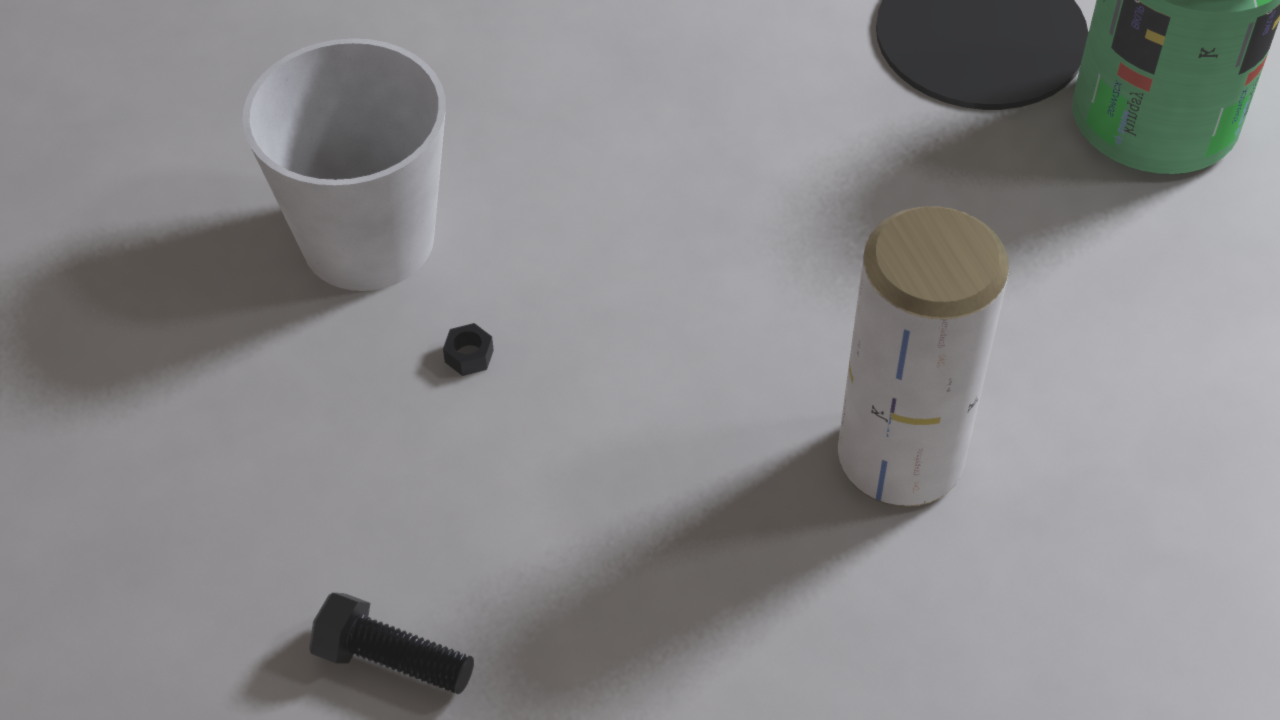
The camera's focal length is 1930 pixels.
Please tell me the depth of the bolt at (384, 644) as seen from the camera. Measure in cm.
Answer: 74.2 cm
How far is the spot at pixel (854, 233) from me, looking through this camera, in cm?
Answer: 88.8 cm
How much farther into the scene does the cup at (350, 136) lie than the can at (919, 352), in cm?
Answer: 16.7 cm
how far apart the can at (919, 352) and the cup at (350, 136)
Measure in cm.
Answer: 30.4 cm
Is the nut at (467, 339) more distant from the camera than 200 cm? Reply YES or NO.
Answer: NO
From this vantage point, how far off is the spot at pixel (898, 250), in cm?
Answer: 70.7 cm
